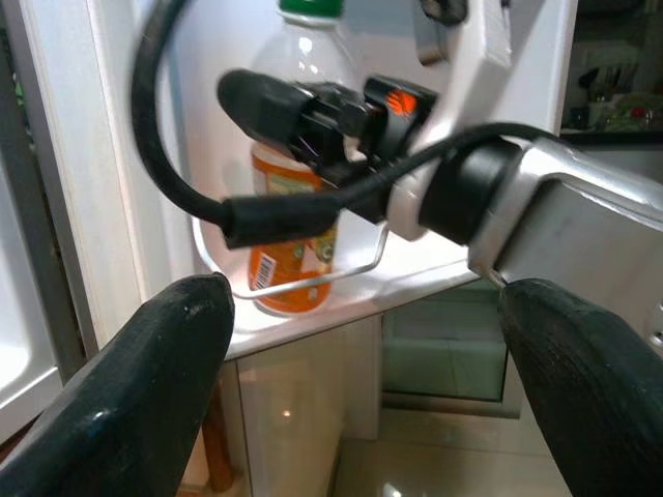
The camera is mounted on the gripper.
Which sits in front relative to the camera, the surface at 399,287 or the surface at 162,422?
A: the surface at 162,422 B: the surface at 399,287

A

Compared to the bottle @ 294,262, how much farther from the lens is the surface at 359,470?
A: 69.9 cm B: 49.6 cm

A

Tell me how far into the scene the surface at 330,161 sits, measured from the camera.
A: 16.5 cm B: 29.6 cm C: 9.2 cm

A

